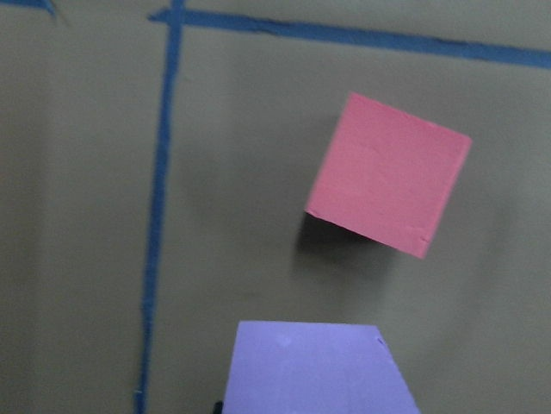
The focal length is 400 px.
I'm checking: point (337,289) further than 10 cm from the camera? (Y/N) Y.
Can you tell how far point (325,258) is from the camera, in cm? Roughly 26.5 cm.
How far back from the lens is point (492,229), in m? Roughly 0.253 m.
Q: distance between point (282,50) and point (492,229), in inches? Roughly 7.0 in.
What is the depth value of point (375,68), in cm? Roughly 25.2 cm.
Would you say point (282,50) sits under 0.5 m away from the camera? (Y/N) Y.
